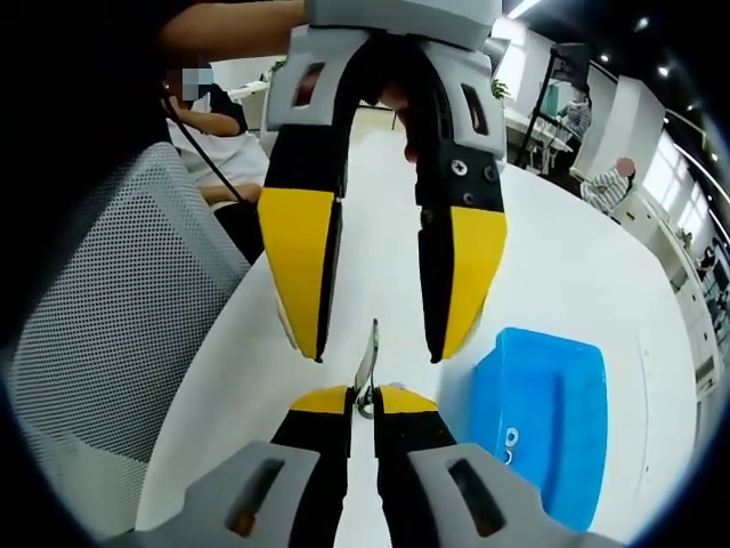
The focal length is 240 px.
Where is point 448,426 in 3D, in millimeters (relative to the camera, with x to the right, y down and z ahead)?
(61, 109, 147)

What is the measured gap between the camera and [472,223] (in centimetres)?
6.4

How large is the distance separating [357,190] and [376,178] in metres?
0.05

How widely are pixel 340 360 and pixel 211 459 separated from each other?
13.4 centimetres

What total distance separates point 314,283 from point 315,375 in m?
0.13

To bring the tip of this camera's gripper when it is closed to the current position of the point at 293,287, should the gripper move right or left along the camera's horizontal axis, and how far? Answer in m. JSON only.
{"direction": "left", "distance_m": 0.023}

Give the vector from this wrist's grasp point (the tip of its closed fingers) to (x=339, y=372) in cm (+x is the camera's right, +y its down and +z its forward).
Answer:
(-2.4, 0.8, 4.5)

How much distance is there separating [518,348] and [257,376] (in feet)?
0.65

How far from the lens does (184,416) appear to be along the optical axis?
0.13 metres

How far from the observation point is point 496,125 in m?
0.07

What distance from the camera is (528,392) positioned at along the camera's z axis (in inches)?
6.27

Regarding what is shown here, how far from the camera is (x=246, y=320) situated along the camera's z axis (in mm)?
191

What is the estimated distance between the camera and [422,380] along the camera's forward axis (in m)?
0.17

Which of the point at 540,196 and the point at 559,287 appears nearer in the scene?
the point at 559,287

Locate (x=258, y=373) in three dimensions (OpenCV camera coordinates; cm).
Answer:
(-8.3, 7.3, 16.3)

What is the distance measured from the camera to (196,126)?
50.2 centimetres

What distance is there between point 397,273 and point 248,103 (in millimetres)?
3699

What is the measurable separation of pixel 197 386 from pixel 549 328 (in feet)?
1.12

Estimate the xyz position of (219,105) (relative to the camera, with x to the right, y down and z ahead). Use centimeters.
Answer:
(-48.7, -57.7, 53.3)

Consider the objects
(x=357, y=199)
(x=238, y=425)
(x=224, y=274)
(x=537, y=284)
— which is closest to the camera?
(x=238, y=425)

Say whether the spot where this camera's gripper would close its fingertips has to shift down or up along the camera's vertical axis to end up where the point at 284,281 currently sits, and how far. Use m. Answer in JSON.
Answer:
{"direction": "up", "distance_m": 0.061}

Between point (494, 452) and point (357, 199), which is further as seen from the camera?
point (357, 199)

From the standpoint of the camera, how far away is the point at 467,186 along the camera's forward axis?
65 millimetres

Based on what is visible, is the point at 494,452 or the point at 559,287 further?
the point at 559,287

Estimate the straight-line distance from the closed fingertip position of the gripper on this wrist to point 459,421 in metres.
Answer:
0.08

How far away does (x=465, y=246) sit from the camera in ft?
0.21

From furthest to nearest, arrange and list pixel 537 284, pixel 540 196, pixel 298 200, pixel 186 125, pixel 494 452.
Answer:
pixel 186 125, pixel 540 196, pixel 537 284, pixel 494 452, pixel 298 200
